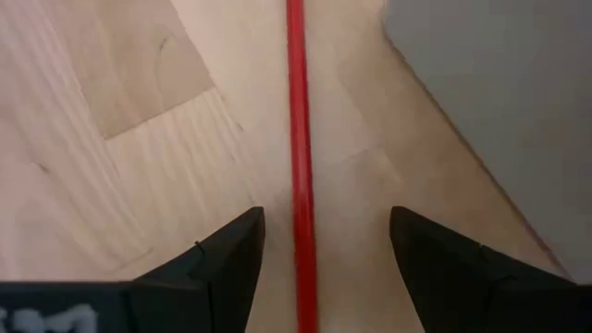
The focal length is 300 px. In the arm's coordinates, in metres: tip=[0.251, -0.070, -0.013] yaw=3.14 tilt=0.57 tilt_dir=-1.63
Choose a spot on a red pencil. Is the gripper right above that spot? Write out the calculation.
Red pencil: pixel (296, 139)
Where the gripper would land: (325, 219)
Error right in the picture ≈ -0.011 m
Error up in the picture ≈ 0.029 m
Picture right, in the arm's axes = (cos(yaw), sin(yaw)) = (cos(3.14), sin(3.14)) = (-1.000, 0.002)
Picture up, in the arm's axes = (-sin(yaw), cos(yaw)) = (-0.002, -1.000)
Move = error right × picture right + error up × picture up = -0.011 × (-1.000, 0.002) + 0.029 × (-0.002, -1.000) = (0.011, -0.029) m
Target = tip + move = (0.251, -0.070) + (0.011, -0.029) = (0.262, -0.099) m
Distance to move = √(0.011² + (-0.029)²) = 0.031 m
Lined up (within 0.02 m)? 0.031 ≥ 0.02, so no
